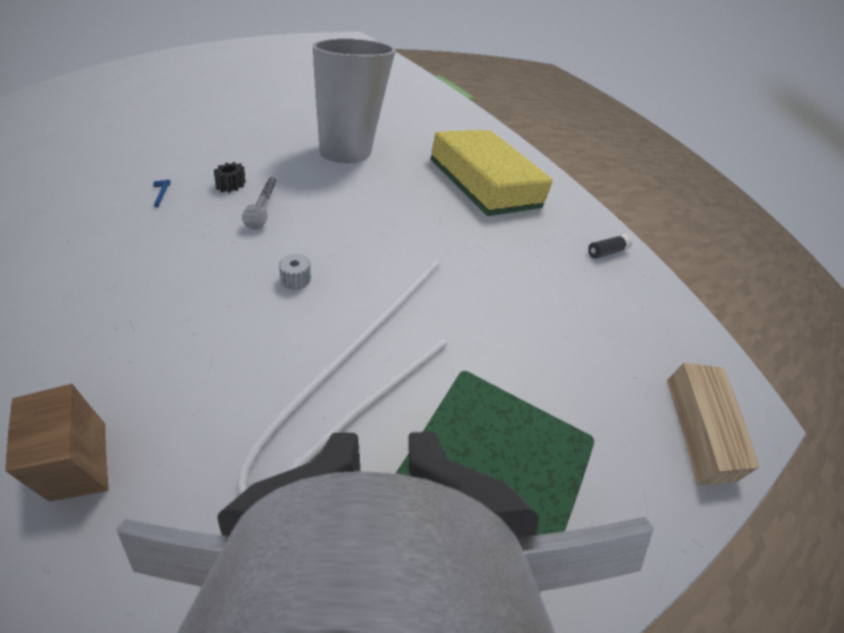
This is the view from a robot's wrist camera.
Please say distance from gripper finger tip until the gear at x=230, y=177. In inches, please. 11.2 inches
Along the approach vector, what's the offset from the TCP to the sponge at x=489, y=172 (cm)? 22.6 centimeters
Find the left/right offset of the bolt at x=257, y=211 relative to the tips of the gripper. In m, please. 0.098 meters left
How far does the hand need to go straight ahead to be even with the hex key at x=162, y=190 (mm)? 201 millimeters
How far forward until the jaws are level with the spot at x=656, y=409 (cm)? 9.4 centimeters
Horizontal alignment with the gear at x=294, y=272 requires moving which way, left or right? Left
